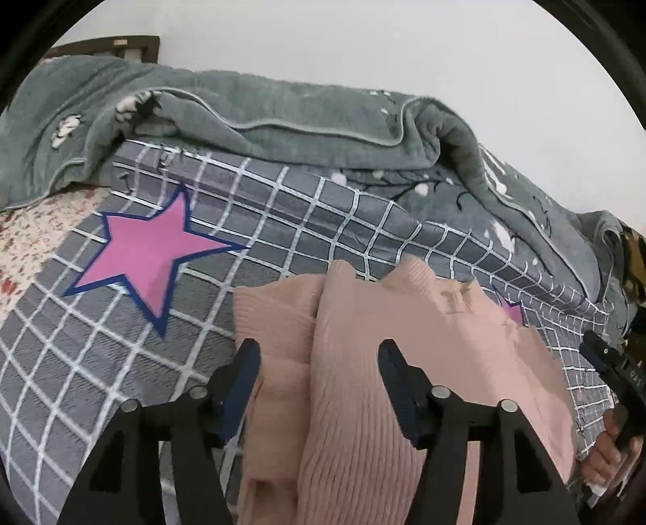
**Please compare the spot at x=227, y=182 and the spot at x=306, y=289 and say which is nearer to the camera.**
spot at x=306, y=289

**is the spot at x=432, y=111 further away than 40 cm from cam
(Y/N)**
N.

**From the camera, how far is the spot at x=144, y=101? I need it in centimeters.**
18.5

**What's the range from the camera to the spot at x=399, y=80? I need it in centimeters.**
47.2

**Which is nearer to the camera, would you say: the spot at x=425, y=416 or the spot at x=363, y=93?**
spot at x=425, y=416

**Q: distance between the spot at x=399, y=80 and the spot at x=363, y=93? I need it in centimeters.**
29.4

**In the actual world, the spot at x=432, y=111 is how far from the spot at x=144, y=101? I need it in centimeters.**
37.3

